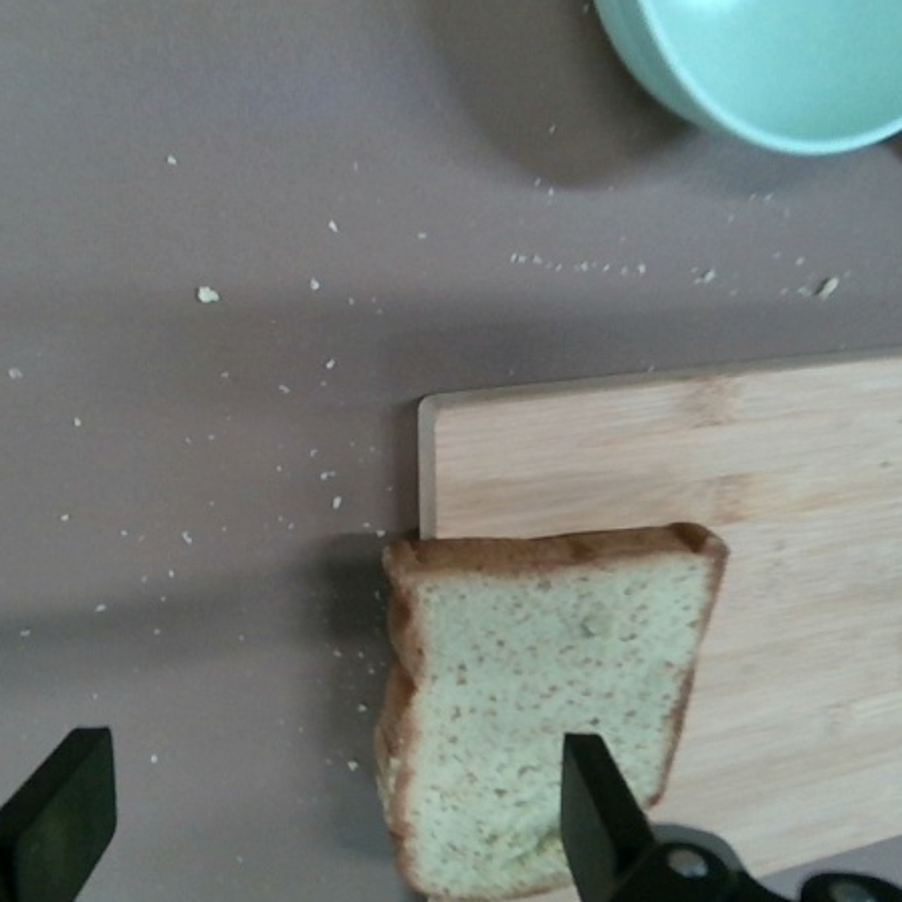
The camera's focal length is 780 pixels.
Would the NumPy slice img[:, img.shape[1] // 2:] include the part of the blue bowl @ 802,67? Yes
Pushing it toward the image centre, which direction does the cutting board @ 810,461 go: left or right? Left
